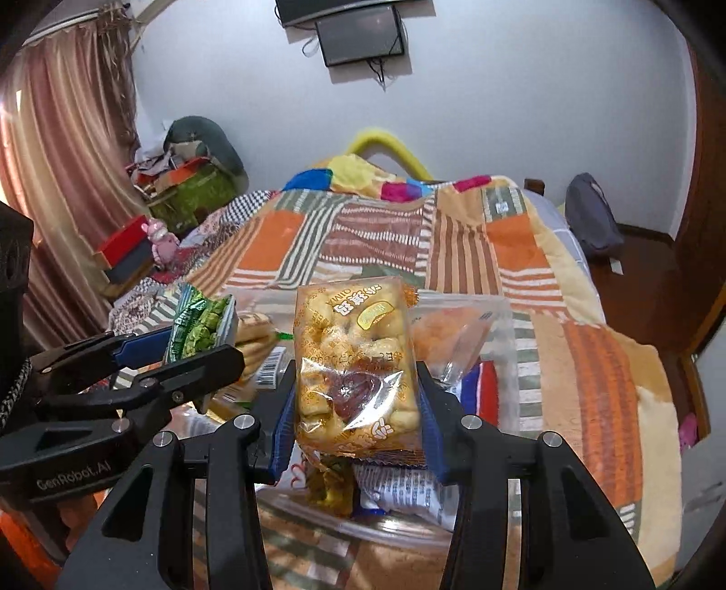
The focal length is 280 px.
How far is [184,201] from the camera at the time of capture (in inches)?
51.58

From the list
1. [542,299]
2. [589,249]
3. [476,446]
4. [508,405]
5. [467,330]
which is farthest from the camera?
[589,249]

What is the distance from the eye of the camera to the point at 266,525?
149 millimetres

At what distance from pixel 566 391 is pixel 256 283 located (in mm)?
532

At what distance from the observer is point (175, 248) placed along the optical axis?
978mm

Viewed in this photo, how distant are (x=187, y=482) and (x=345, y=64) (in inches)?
60.48

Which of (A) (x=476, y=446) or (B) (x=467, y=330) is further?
(B) (x=467, y=330)

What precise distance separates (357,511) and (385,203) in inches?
23.31

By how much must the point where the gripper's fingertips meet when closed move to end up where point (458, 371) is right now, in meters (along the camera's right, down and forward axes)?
(0.051, -0.002, 0.002)

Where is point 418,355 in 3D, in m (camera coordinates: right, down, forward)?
(0.035, 0.030, 0.151)

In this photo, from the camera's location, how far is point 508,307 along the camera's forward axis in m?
0.166

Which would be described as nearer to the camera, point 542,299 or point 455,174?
point 542,299

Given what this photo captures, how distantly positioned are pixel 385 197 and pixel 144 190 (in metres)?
1.628

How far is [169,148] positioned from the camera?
1318 millimetres

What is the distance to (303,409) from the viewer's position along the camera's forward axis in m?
0.096

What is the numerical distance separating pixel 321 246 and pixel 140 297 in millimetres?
709

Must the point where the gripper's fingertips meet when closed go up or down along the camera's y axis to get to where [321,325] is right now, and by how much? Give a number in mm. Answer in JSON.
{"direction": "up", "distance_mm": 27}

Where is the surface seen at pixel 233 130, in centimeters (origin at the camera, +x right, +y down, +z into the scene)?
(-75.7, -106.6, 139.0)

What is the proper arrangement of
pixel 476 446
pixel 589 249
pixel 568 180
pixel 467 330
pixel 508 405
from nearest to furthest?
pixel 476 446, pixel 508 405, pixel 467 330, pixel 589 249, pixel 568 180

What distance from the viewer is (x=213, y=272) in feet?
1.918

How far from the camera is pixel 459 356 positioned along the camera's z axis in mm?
138

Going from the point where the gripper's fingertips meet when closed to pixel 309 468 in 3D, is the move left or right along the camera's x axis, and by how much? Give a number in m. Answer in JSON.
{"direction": "left", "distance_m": 0.025}

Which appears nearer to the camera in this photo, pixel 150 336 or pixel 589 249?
pixel 150 336

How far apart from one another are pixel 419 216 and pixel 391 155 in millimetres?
1020

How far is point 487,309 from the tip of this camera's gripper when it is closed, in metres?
0.095

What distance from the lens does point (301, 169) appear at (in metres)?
1.525

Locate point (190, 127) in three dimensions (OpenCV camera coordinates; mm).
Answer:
(-1025, -1083, 1272)
